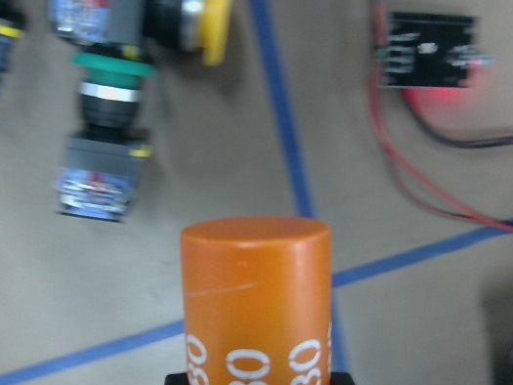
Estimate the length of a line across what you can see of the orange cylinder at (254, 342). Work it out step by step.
Physical span: about 4.2 cm
Endpoints: (186, 342), (328, 342)
Apparent span = 328 - 186 = 142 px
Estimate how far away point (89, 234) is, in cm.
25.7
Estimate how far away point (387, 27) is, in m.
0.222
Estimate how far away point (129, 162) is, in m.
0.217
